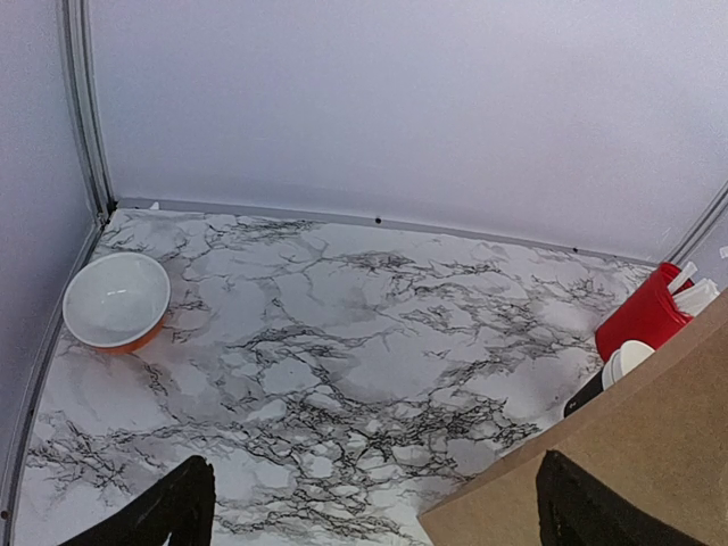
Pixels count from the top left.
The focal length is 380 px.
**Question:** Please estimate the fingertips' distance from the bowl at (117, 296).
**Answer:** Roughly 0.380 m

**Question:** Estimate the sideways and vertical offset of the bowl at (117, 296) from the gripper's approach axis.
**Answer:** Left by 0.275 m; down by 0.075 m

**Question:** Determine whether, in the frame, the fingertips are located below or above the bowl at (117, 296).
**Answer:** Below

